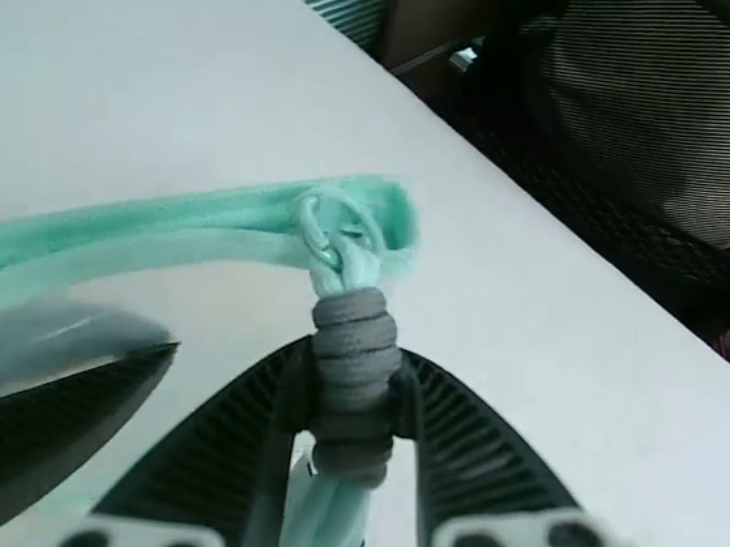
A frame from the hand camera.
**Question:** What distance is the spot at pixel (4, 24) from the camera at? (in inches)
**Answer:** 16.3 inches

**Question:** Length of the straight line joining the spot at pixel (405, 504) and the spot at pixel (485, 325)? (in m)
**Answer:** 0.138 meters

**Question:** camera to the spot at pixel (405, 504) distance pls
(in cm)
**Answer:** 34.0 centimeters

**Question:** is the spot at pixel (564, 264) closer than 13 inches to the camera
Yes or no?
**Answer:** No

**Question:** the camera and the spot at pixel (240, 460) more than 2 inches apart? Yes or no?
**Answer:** Yes

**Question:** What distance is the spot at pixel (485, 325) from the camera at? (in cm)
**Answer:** 41.9 centimeters

